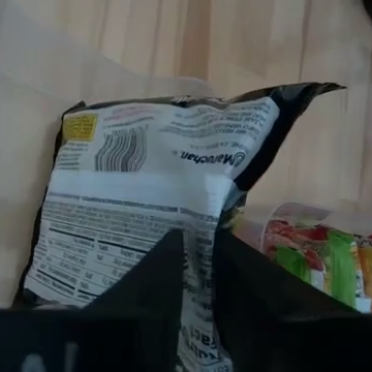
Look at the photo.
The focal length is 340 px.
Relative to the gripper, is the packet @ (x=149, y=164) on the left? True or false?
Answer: True.
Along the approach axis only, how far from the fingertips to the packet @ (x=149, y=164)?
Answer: About 24 mm.
